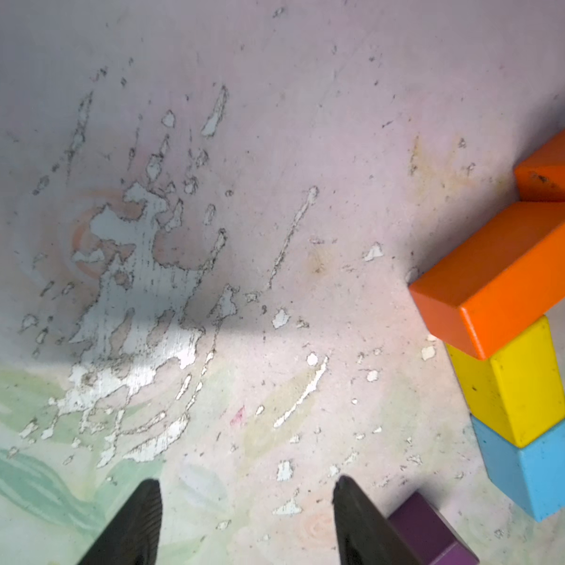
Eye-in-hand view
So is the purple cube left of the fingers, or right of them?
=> Right.
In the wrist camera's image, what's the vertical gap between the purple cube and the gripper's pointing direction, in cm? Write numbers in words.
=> Down: nine centimetres.
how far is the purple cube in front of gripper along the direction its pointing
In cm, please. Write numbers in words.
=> Three centimetres.
